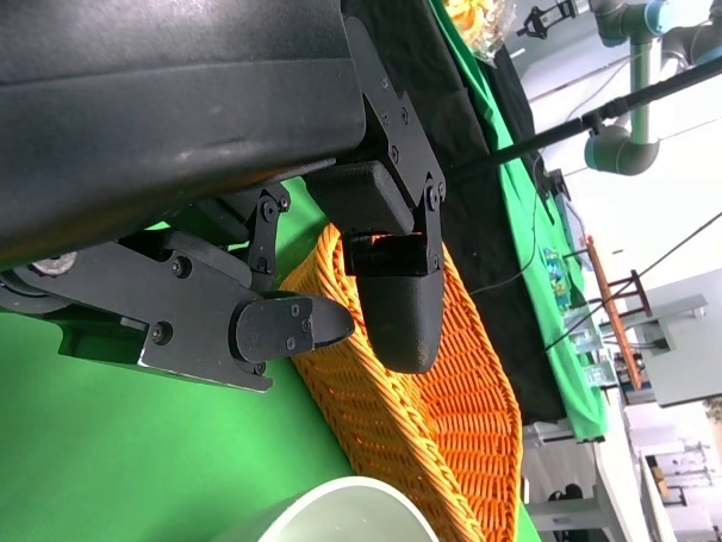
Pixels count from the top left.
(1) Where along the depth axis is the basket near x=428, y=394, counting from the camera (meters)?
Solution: I'd estimate 0.468 m.
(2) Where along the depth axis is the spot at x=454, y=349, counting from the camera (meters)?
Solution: I'd estimate 0.464 m.
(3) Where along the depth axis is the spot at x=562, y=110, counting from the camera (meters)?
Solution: I'd estimate 1.714 m.
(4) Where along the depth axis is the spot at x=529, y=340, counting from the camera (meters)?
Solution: I'd estimate 0.966 m.
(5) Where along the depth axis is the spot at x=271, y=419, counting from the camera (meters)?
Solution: I'd estimate 0.302 m.
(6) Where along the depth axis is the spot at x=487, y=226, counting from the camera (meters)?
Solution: I'd estimate 0.888 m.
